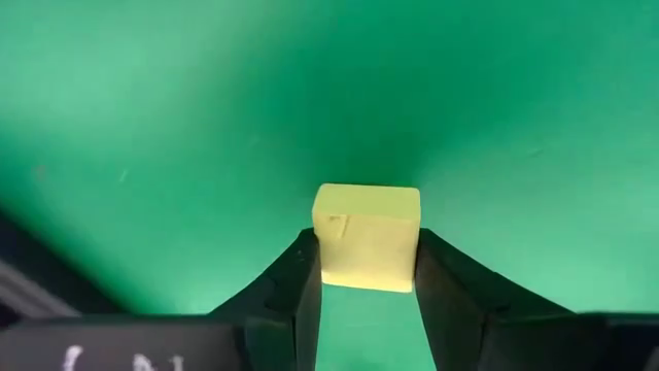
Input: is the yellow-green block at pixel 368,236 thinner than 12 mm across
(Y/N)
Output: N
